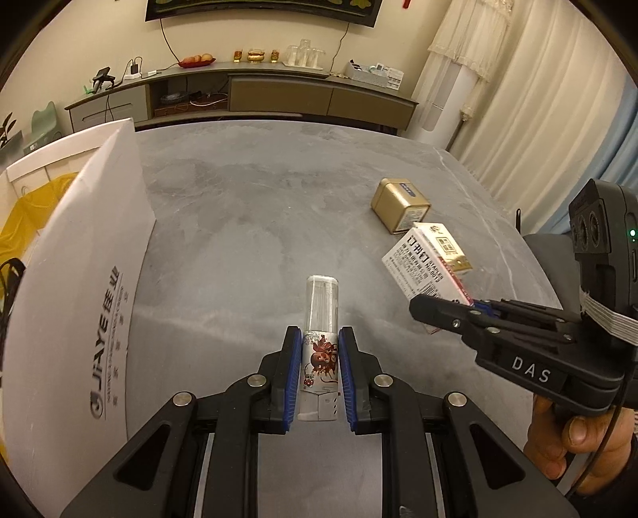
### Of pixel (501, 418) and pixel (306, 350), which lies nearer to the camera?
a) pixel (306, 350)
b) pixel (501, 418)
a

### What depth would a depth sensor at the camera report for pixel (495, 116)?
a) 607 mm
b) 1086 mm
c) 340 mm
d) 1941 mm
b

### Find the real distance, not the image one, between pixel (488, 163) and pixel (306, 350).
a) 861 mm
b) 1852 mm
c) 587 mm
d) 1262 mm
b

